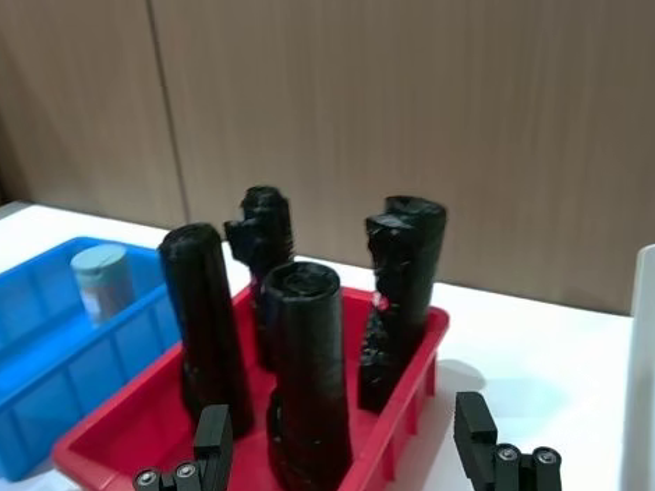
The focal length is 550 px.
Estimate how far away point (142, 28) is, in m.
0.669
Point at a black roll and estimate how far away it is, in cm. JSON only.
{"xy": [310, 448], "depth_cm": 32.6}
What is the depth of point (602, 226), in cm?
51.5
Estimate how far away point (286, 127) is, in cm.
63.3
